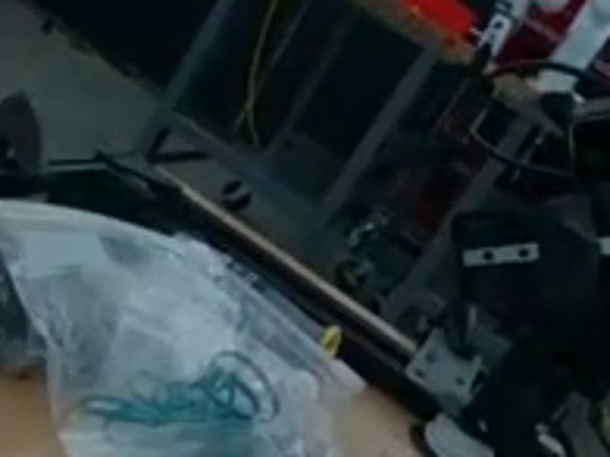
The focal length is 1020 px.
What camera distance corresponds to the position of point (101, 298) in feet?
1.667

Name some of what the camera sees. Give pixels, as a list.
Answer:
- rubber bands (198, 395)

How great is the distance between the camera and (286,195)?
154.93 inches

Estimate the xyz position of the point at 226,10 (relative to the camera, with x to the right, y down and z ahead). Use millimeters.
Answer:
(-253, -676, 3293)

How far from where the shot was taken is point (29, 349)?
17.92 inches

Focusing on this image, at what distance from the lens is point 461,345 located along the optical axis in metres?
0.892

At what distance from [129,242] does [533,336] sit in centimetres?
33.4

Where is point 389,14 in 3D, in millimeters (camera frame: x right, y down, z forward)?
(232, -595, 2969)

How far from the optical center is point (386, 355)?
787mm

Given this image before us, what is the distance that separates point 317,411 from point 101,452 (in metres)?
0.196

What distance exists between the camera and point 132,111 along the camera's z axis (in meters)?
4.802

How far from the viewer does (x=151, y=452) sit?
463 mm

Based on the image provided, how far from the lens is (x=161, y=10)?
522.9 cm

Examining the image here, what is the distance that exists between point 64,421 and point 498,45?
256.1 cm

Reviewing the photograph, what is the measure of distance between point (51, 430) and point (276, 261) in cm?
40.4
